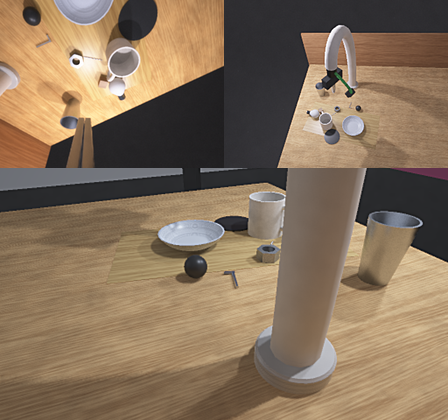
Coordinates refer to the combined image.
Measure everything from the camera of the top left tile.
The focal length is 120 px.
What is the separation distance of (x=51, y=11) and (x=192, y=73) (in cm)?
47.9

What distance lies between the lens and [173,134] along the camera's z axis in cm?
200.4

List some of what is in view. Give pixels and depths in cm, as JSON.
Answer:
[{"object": "nut", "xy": [74, 63], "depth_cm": 37.5}, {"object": "block", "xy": [102, 82], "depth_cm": 40.9}, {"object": "bulb", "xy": [118, 88], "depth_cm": 39.6}, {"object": "hex key", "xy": [45, 42], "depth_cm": 33.7}, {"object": "mug", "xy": [121, 58], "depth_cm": 40.0}, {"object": "ball", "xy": [31, 15], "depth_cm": 27.3}]

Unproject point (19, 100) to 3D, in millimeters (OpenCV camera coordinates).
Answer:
(-371, 68, 430)

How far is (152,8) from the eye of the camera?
343 mm

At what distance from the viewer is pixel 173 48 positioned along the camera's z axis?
0.41 m

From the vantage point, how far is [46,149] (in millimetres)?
595

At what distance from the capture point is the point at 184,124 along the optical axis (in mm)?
1892

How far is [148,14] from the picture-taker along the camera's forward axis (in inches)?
13.71

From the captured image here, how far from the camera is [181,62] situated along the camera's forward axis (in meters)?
0.45

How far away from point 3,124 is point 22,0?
1.665ft

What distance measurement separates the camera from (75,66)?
371 millimetres

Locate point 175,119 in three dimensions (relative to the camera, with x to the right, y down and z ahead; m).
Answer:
(0.841, 0.507, 1.793)

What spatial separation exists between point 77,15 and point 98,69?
162 mm
